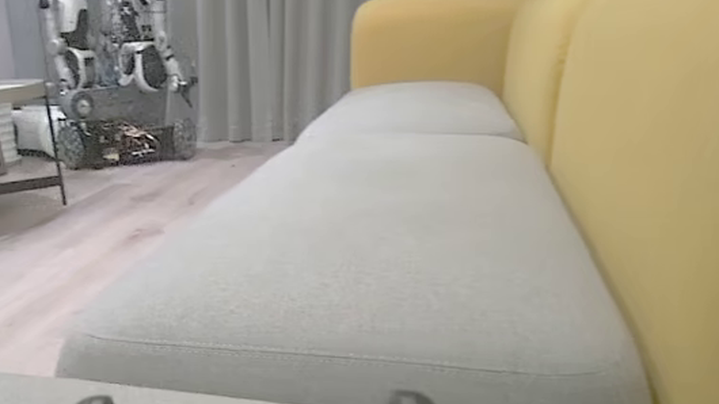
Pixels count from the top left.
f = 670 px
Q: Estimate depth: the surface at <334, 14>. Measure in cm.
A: 371.1
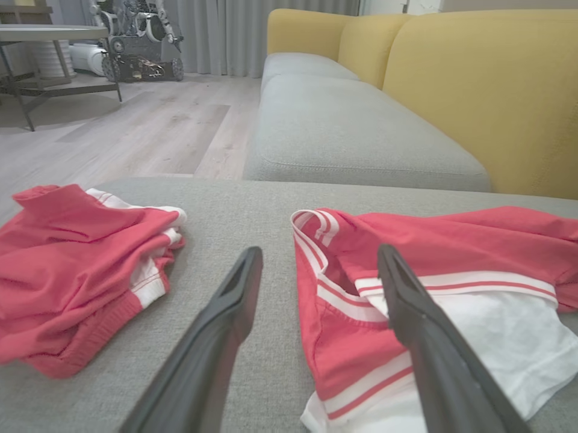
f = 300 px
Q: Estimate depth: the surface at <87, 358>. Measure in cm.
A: 19.3
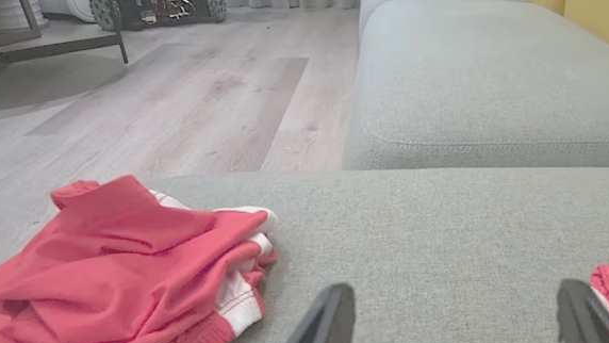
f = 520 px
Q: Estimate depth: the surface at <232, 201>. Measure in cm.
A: 47.3
